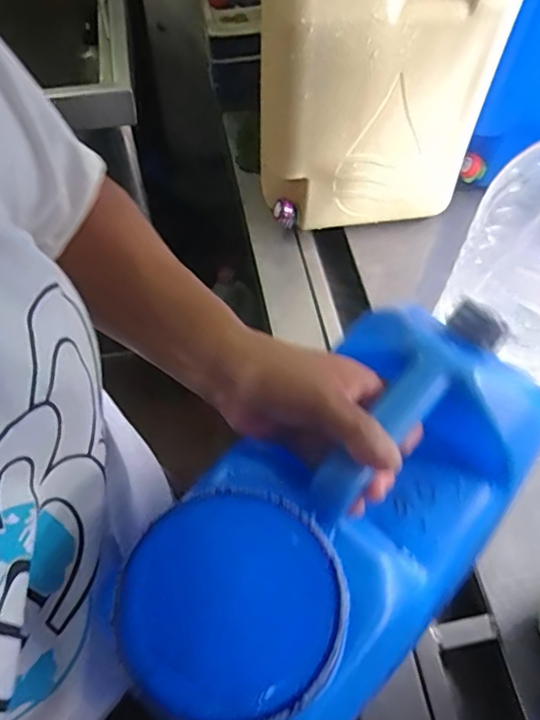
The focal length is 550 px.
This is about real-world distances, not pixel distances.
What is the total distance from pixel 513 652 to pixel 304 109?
73.1 cm

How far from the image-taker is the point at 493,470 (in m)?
0.359

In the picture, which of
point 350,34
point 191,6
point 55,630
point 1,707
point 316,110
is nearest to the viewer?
point 1,707

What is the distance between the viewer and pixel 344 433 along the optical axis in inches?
11.80

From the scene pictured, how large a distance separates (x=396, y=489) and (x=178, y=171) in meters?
1.161

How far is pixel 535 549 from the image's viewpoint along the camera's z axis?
2.240ft

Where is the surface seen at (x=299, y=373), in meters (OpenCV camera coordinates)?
(0.017, 0.009, 0.310)

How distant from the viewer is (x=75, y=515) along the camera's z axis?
31.1 cm

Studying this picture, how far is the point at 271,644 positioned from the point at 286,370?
14.3cm

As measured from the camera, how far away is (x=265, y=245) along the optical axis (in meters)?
0.966

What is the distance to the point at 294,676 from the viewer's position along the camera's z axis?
9.80 inches

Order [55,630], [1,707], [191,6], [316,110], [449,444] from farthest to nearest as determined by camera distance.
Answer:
[191,6], [316,110], [449,444], [55,630], [1,707]

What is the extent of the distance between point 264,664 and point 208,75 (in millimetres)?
1120

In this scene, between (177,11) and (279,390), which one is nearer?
(279,390)

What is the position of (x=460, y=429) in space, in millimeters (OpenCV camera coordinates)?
(122, 45, 352)

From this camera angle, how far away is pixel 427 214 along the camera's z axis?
0.972 meters

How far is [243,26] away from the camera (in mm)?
1053

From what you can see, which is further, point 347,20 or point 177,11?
point 177,11

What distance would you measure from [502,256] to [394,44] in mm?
311

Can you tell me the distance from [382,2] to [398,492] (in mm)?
599

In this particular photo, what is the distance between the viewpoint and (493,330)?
355 millimetres

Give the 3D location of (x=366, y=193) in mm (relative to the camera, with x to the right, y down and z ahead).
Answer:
(152, -261, 885)

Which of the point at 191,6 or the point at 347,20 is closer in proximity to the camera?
the point at 347,20
